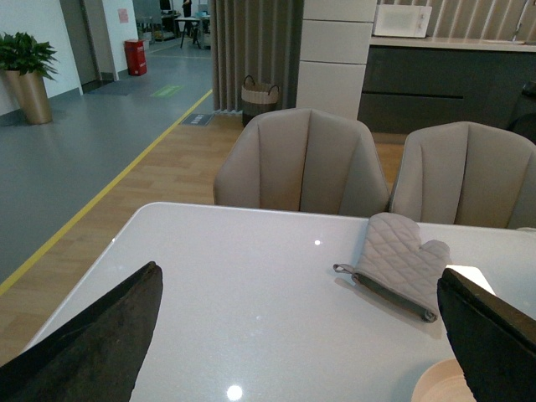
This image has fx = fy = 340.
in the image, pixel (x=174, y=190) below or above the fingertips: above
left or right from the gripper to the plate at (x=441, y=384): right
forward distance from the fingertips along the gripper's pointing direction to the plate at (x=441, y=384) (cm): 17.0
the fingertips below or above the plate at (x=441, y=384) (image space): above
